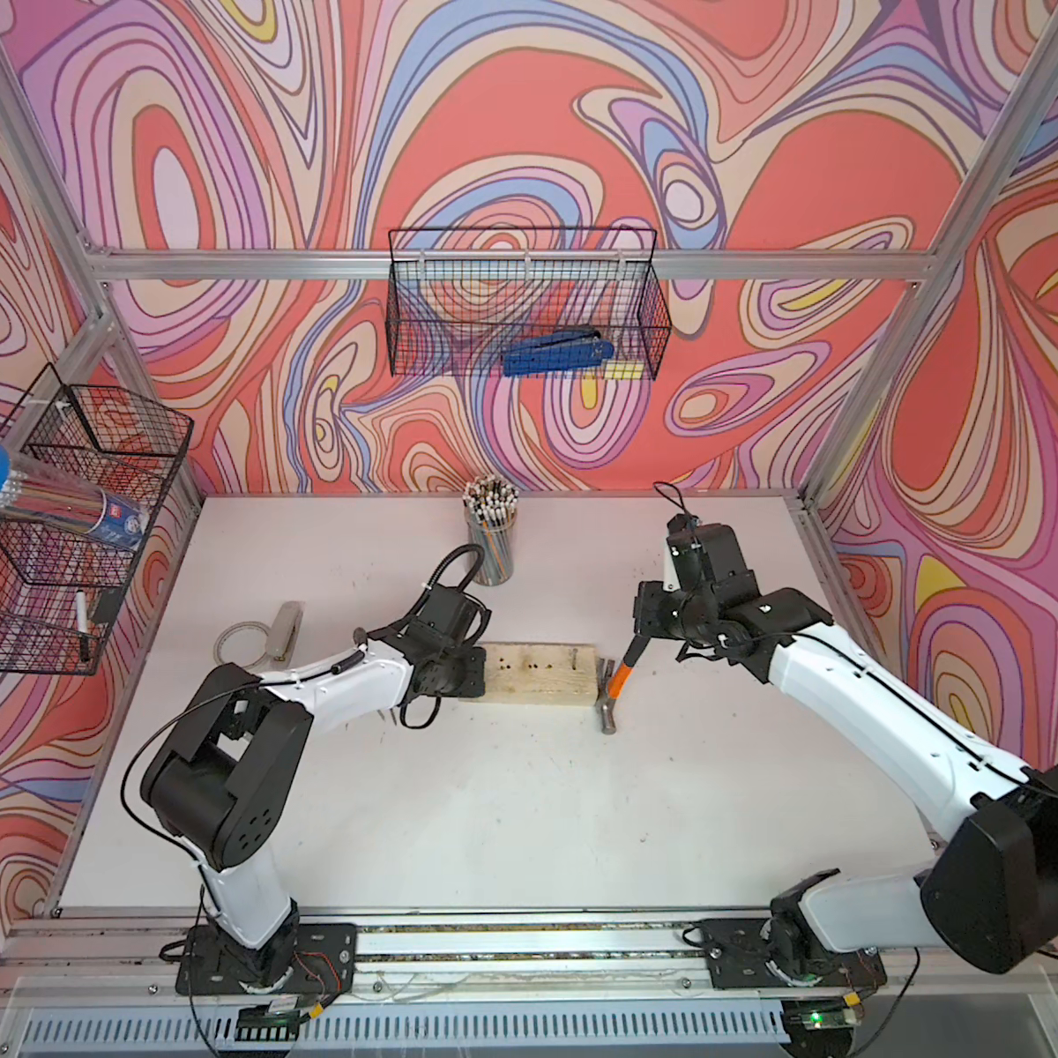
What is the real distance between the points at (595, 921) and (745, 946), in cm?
17.2
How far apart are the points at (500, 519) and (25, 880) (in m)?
0.77
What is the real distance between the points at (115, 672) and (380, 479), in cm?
55.1
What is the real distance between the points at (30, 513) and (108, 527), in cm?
8.5
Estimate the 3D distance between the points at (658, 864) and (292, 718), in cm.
57.4
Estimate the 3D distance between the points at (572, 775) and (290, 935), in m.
0.41
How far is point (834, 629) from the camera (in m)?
0.56
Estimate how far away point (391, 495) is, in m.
1.26
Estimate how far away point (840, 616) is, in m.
1.09
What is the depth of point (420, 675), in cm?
68.3
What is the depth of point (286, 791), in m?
0.50
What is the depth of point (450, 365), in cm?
106.6
